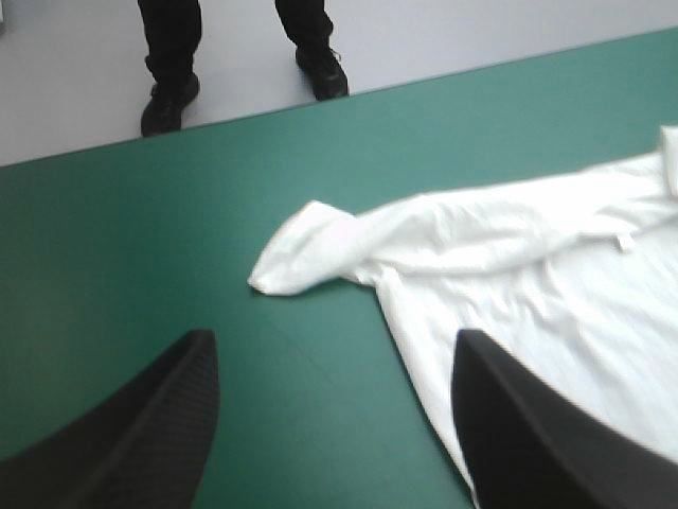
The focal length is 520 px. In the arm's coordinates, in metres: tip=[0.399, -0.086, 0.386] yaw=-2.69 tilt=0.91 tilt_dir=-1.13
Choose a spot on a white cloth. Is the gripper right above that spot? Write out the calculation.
White cloth: at (558, 265)
Where the gripper would land: (336, 493)
Gap right in the image ≈ 0.202 m
Gap up in the image ≈ 0.176 m
Image right, in the arm's axes = (cos(yaw), sin(yaw)) = (cos(-2.69), sin(-2.69)) = (-0.900, -0.436)
Image up, in the arm's axes = (-sin(yaw), cos(yaw)) = (0.436, -0.900)
Move = gap right · image right + gap up · image up = 0.202 · (-0.900, -0.436) + 0.176 · (0.436, -0.900) = (-0.105, -0.246) m
New position = tip + move = (0.399, -0.086) + (-0.105, -0.246) = (0.294, -0.332) m
Length of the move = √((-0.105)² + (-0.246)²) = 0.267 m
Lined up (within 0.02 m)? 0.267 ≥ 0.02, so no
